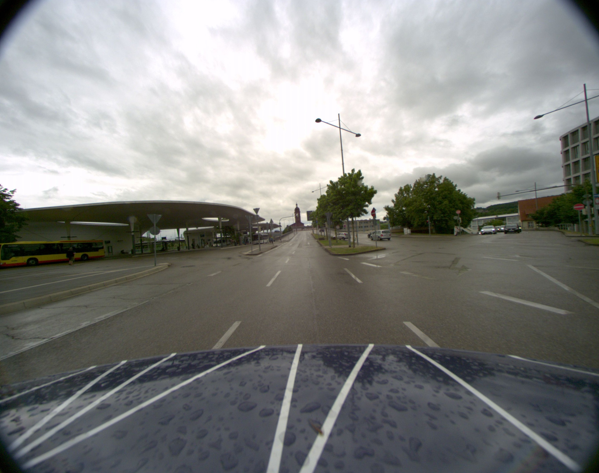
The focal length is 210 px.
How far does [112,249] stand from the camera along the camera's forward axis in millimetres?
52280

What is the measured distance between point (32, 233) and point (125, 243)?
758 inches

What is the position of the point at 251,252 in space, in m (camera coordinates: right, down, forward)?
(-5.37, 1.78, 23.50)

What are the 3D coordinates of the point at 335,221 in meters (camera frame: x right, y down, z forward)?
(5.24, -2.12, 30.15)

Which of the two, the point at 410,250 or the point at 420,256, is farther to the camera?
the point at 410,250

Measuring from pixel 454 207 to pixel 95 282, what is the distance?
162ft

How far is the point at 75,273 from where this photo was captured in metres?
14.0

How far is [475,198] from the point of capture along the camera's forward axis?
43.5 metres

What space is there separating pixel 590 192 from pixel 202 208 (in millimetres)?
49233

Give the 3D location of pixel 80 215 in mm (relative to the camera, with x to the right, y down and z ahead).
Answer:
(-31922, -3088, 30943)

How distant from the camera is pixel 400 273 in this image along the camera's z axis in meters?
8.19

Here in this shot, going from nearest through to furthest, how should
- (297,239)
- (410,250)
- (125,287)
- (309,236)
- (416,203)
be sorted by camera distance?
(125,287) < (410,250) < (416,203) < (297,239) < (309,236)

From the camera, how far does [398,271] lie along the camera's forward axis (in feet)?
28.2

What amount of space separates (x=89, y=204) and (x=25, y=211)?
864cm

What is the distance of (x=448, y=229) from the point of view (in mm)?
43853

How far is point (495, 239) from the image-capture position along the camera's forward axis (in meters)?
22.9

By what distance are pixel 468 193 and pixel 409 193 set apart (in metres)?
17.6

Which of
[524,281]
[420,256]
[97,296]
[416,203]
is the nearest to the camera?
[524,281]

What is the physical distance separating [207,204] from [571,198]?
51.7 meters

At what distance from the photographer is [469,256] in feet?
37.5

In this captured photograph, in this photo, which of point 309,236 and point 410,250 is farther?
point 309,236

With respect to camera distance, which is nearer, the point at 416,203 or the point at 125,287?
the point at 125,287

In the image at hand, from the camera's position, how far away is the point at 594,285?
5408mm
